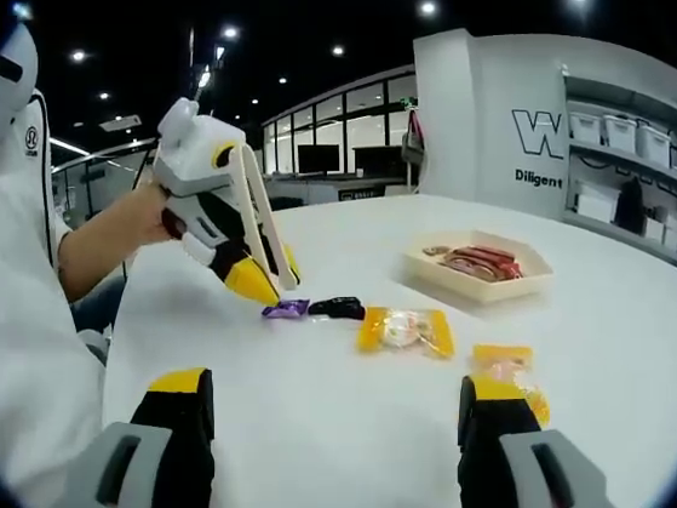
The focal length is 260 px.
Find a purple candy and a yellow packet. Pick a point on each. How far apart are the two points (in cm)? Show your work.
Purple candy: at (288, 309), depth ≈ 22.9 cm
Yellow packet: at (388, 327), depth ≈ 18.3 cm
Gap across the image ≈ 8.1 cm
Depth gap = 22.9 − 18.3 = 4.6 cm
Distance = √(gap across the image² + depth gap²) = √(8.1² + 4.6²) = 9.3 cm
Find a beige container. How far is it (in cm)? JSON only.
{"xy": [423, 266], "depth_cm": 27.0}
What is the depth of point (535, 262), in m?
0.265
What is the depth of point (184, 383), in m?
0.082
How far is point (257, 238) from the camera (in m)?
0.200
